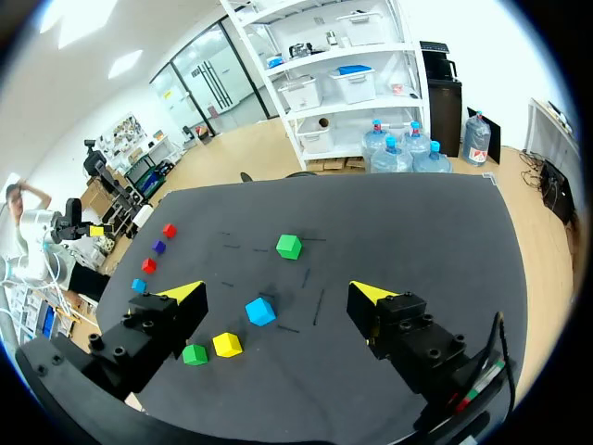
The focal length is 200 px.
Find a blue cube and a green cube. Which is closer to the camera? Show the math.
Blue cube: pixel (260, 312), depth: about 25.4 cm
Green cube: pixel (289, 245), depth: about 31.9 cm
Depths: 25.4 < 31.9
Answer: blue cube
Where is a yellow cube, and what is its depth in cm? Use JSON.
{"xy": [227, 345], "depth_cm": 23.1}
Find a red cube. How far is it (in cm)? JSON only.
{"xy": [149, 264], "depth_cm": 45.2}
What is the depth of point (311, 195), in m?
0.42
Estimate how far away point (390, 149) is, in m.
0.93
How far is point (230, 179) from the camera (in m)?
2.32
